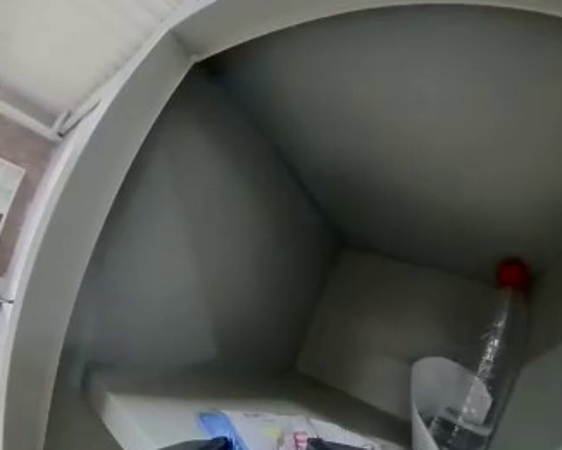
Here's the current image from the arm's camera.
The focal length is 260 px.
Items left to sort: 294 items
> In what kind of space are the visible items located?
Inside a plain grey compartment
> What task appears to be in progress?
Possibly placing or retrieving items
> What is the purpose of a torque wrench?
A torque wrench is used to tighten a fastener to a specified torque.
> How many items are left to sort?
There are 294 items left to sort.
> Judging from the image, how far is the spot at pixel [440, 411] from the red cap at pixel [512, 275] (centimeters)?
~16.7 centimetres
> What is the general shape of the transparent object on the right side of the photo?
It is long and narrow, like a bottle.
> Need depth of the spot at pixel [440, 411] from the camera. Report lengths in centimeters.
Estimated at 19.6 centimetres.
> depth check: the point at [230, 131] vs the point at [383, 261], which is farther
The point at [383, 261] lies farther out.
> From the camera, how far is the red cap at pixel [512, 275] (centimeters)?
Close to 23.2 centimetres.
